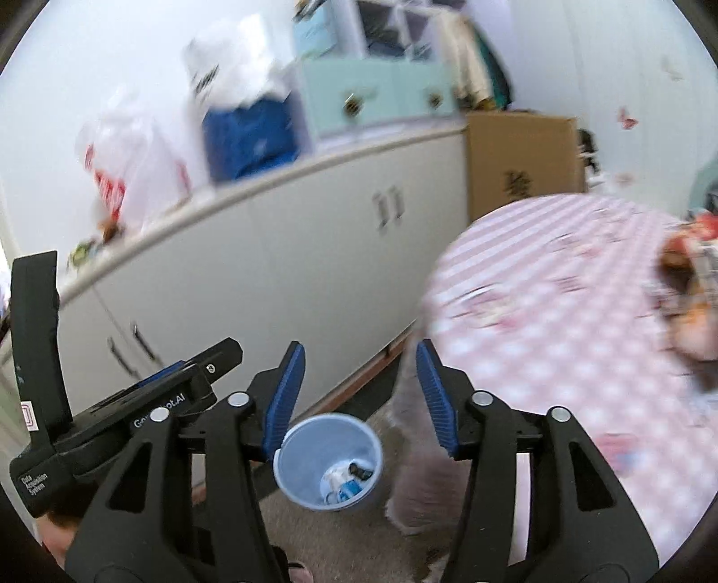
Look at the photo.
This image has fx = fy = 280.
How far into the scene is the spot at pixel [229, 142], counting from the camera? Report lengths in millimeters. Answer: Maybe 598 mm.
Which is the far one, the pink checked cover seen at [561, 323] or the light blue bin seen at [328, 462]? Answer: The light blue bin, I'd say.
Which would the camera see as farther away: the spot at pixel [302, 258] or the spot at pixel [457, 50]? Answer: I think the spot at pixel [457, 50].
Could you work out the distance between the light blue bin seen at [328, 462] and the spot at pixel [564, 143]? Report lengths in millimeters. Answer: Estimated: 1285 mm.
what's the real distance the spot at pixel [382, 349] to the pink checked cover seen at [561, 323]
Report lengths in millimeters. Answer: 882 mm or so.
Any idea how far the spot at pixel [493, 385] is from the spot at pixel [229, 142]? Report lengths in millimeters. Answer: I'd say 743 mm.
